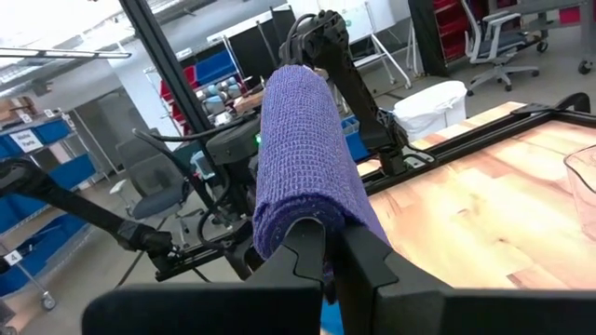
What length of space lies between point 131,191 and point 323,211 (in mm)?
3394

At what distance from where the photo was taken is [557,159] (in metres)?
0.545

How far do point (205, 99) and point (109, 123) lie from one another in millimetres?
2515

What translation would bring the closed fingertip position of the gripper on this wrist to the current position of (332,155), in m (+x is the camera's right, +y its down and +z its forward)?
(0.002, -0.023, 0.004)

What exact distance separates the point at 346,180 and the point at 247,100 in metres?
2.583

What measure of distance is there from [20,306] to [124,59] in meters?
3.016

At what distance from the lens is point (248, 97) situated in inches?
105.37

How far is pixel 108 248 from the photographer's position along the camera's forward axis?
139.94 inches

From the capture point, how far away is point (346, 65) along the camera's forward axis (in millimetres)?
539

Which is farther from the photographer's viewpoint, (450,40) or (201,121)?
(450,40)

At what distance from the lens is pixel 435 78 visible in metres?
4.232

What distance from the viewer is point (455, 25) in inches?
147.69

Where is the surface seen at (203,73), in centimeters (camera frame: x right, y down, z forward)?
(-116.0, -114.5, 362.3)

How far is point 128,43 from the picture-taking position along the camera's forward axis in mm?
3982

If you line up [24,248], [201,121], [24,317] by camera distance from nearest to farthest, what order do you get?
1. [201,121]
2. [24,317]
3. [24,248]

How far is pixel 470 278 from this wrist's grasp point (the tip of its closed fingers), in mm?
394

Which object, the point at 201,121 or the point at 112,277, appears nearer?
the point at 201,121

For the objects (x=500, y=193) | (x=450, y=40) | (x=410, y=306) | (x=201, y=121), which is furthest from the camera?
(x=450, y=40)

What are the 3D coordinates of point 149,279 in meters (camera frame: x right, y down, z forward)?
(-1.264, 0.935, 2.517)

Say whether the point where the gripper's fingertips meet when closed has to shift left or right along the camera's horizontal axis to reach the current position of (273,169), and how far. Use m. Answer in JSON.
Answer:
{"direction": "left", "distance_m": 0.020}

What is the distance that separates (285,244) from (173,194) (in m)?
2.937

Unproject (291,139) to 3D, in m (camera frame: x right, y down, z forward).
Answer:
(-0.003, -0.011, 0.117)

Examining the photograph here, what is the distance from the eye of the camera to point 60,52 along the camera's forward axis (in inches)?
142.39

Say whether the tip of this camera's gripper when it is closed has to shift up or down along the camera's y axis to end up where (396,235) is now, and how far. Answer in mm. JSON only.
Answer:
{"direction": "down", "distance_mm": 103}

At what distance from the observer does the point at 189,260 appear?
736mm

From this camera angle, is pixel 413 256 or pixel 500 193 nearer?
pixel 413 256

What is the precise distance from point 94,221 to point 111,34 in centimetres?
428.2
